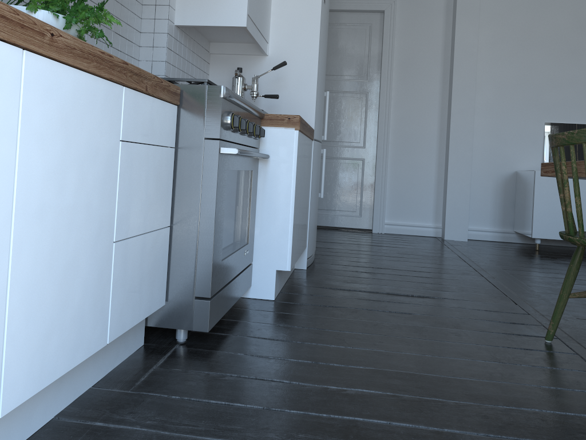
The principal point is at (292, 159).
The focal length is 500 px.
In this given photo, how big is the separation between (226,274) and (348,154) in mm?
3658

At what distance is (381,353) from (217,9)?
5.93 ft

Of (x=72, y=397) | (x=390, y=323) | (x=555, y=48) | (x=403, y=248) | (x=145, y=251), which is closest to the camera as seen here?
(x=72, y=397)

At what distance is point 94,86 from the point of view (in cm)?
117

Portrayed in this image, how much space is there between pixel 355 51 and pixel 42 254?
4.78 m

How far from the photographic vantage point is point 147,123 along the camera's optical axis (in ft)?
4.85

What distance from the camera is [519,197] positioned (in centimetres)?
501

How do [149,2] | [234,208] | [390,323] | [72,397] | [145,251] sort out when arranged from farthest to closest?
[149,2] → [390,323] → [234,208] → [145,251] → [72,397]

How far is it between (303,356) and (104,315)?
2.30ft

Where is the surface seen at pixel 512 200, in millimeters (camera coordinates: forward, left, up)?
(5154, -2245, -418)

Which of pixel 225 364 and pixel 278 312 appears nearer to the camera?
pixel 225 364

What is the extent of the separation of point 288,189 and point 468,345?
1007mm

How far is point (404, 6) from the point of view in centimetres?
534

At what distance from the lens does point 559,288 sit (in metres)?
3.02

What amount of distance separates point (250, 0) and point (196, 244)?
1448 millimetres

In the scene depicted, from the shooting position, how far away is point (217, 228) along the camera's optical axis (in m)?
1.74

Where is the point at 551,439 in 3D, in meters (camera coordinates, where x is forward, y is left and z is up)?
(1.23, -0.63, -0.68)

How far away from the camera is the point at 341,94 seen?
5456 mm

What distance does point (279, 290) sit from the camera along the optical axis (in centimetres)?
253

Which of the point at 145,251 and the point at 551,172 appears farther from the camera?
the point at 551,172

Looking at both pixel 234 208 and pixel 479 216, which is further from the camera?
pixel 479 216

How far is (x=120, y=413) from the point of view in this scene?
1.24 metres

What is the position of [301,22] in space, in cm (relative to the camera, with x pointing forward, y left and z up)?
(319, -6, 87)
